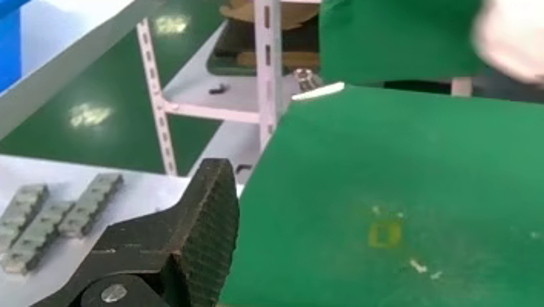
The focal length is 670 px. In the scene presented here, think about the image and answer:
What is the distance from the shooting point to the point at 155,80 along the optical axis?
1869 millimetres

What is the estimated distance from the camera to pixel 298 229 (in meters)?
0.690

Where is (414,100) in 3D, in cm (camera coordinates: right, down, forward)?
(19.4, -7.2, 88.9)

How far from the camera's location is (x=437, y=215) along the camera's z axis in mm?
691

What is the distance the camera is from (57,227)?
2.929 feet

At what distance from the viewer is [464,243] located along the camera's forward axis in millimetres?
653

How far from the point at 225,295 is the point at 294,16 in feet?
4.657

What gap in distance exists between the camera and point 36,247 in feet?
2.814

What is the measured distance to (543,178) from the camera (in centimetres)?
72.6

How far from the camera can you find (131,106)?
2642 mm

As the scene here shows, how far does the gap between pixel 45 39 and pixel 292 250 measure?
1.080 feet

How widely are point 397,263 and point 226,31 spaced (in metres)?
1.624

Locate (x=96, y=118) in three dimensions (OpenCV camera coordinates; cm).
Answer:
(-61.8, -12.8, 259.2)

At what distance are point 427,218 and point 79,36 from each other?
1.332ft

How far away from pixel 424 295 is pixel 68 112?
2.236 m

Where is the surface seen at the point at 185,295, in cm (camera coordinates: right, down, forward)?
(-1.5, 2.6, 12.7)

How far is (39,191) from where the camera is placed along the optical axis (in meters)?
0.947
